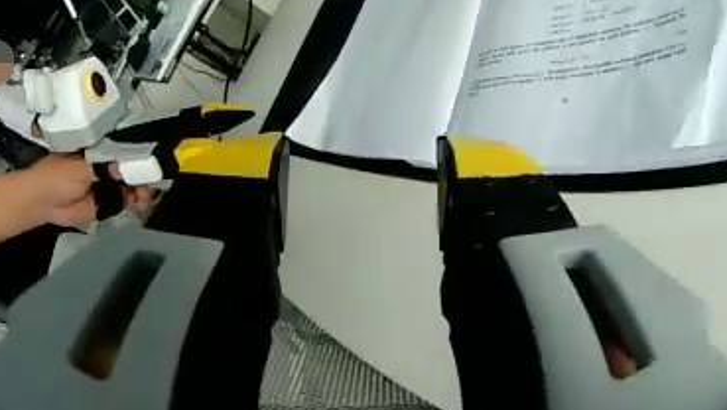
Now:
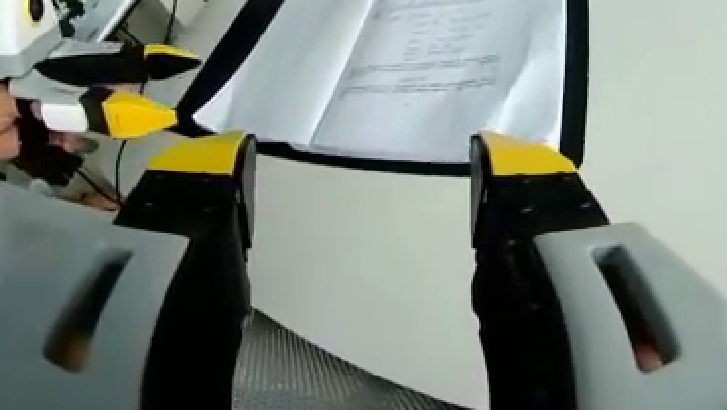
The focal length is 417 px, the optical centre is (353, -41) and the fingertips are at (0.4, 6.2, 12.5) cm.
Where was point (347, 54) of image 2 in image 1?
[470, 34]
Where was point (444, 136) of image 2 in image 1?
[627, 137]
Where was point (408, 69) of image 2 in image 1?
[560, 47]
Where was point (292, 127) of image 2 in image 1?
[410, 139]
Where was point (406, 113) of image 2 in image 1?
[569, 109]
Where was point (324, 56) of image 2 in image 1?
[439, 40]
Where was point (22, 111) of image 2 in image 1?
[100, 174]
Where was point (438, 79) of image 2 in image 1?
[605, 56]
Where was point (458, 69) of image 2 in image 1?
[629, 39]
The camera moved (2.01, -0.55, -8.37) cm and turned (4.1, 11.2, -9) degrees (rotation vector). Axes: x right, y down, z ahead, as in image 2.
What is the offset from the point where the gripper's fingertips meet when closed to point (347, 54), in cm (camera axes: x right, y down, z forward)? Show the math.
In image 1: (470, 34)
Lens distortion: too large to triangulate
Depth by eye: about 35.9 cm
Right of the camera = (x - centre x) * depth / focal length = (347 - 353) * 35.9 / 417 = -0.5 cm
Down from the camera = (y - centre y) * depth / focal length = (54 - (-41)) * 35.9 / 417 = 8.2 cm
From the fingertips = (right, down, depth) - fingertips = (-0.5, 8.2, 35.9) - (0.4, 6.2, 12.5) = (-0.9, 2.0, 23.4) cm
Between the fingers? no
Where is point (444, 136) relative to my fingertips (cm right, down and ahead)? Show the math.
In image 1: (627, 137)
Lens distortion: too large to triangulate
Depth by eye: about 23.2 cm
Right of the camera: about 5.5 cm
Down from the camera: about 10.8 cm
From the fingertips = (right, down, depth) - fingertips = (5.5, 10.8, 23.2) - (0.4, 6.2, 12.5) = (5.1, 4.6, 10.7) cm
Between the fingers? no
